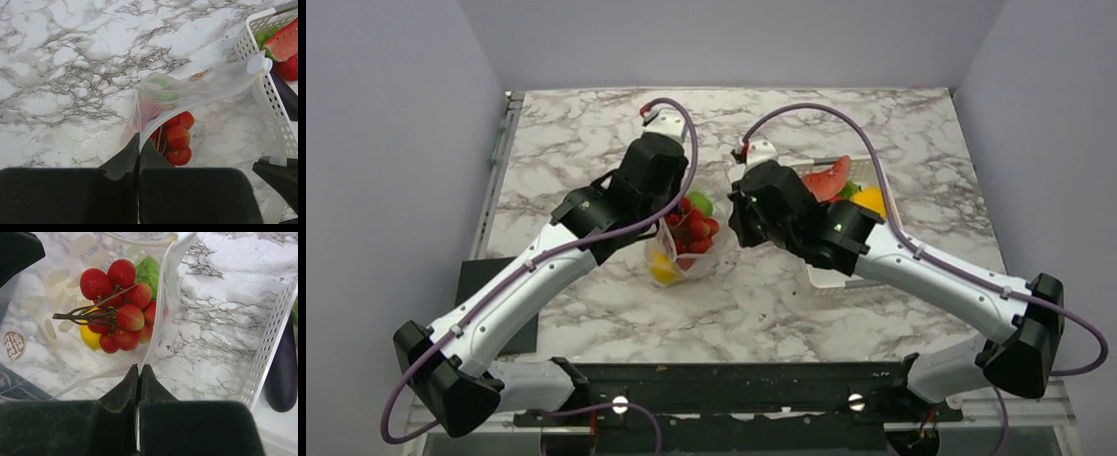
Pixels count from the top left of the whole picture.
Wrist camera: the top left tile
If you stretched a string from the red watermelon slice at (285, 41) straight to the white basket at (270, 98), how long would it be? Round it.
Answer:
around 4 inches
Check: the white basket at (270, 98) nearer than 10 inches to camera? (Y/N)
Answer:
N
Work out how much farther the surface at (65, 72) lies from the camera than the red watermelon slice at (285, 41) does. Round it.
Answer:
around 4 inches
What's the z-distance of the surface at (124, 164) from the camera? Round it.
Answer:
around 3 inches
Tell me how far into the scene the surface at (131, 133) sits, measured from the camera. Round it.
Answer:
around 16 inches
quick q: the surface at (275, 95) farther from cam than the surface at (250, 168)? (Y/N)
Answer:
N
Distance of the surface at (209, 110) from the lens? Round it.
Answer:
around 16 inches
